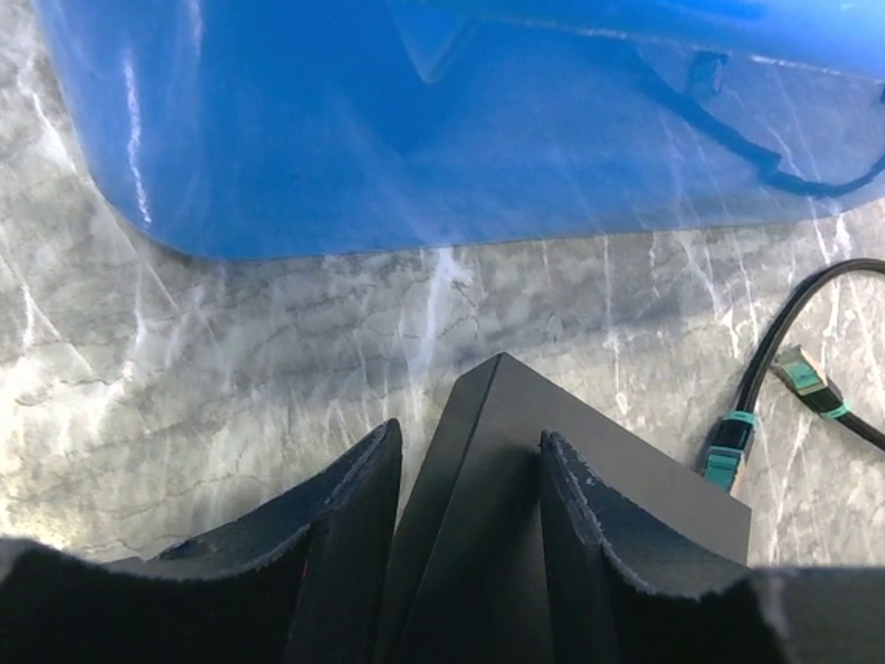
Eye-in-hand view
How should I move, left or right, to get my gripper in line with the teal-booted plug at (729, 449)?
The teal-booted plug at (729, 449)? right.
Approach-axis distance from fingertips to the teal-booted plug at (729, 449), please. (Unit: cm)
Around 3.4 centimetres to go.
